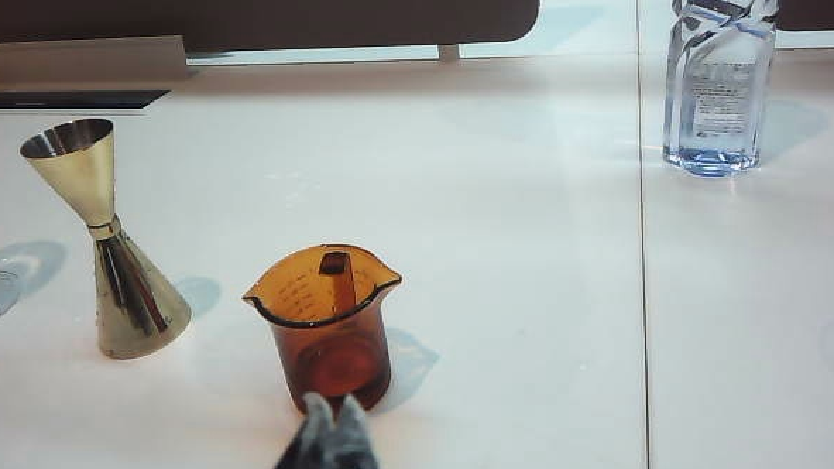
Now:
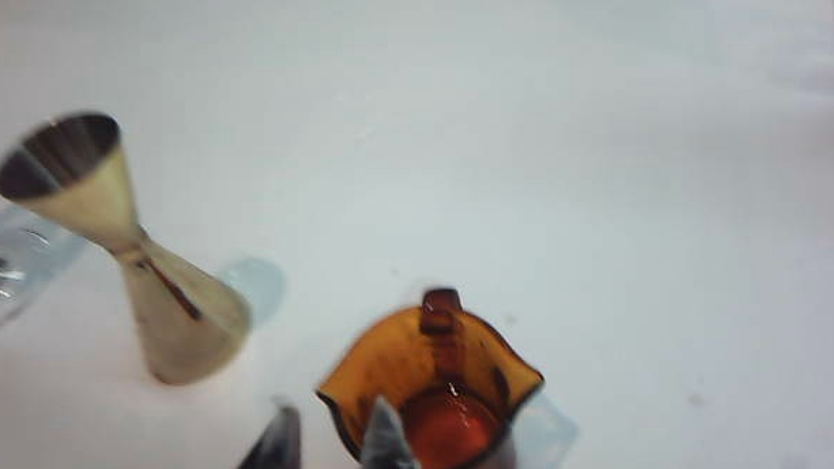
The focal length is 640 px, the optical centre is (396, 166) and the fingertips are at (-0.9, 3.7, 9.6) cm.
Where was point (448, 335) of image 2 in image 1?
[341, 274]
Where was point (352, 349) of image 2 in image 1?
[271, 269]
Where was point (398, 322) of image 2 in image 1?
[305, 257]
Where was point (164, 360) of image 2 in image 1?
[115, 337]
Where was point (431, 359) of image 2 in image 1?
[330, 298]
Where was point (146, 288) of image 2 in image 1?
[111, 263]
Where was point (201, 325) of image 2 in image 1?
[149, 305]
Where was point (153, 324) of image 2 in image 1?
[111, 298]
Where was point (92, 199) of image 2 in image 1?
[85, 169]
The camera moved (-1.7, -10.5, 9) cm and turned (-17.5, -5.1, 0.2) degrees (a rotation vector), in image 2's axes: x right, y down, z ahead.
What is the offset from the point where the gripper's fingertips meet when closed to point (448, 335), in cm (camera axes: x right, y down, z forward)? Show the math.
Same point in image 1: (341, 274)
Lens distortion: small
Corrected for the turn = (341, 274) rotated by (17.5, 5.1, -0.2) degrees = (399, 77)
Disparity in y = 77 - 335 = -258 px
Pixels from centre = 77 - 166 = -89 px
Depth = (focal length * move down - pixels from centre * move ahead) / disparity = (640 * (-10.5) - (-89) * 9) / (-258) = (-6720 - (-801)) / (-258) = -5919 / (-258) = 22.9 cm
Right of the camera = (x - centre x) * depth / focal length = (448 - 396) * 22.9 / 640 = 1.9 cm
Down from the camera = (y - centre y) * depth / focal length = (335 - 166) * 22.9 / 640 = 6.0 cm
Offset = (right, down, depth) - fingertips = (1.9, 6.0, 22.9) - (-0.9, 3.7, 9.6) = (2.8, 2.3, 13.3) cm
Between the fingers? no
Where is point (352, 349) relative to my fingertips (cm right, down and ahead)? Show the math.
Same point in image 1: (271, 269)
Lens distortion: small
Corrected for the turn = (271, 269) rotated by (17.5, 5.1, -0.2) degrees = (330, 72)
Disparity in y = 72 - 349 = -277 px
Pixels from centre = 72 - 166 = -94 px
Depth = (focal length * move down - pixels from centre * move ahead) / disparity = (640 * (-10.5) - (-94) * 9) / (-277) = (-6720 - (-846)) / (-277) = -5874 / (-277) = 21.2 cm
Right of the camera = (x - centre x) * depth / focal length = (352 - 396) * 21.2 / 640 = -1.5 cm
Down from the camera = (y - centre y) * depth / focal length = (349 - 166) * 21.2 / 640 = 6.1 cm
Offset = (right, down, depth) - fingertips = (-1.5, 6.1, 21.2) - (-0.9, 3.7, 9.6) = (-0.6, 2.4, 11.6) cm
Between the fingers? no
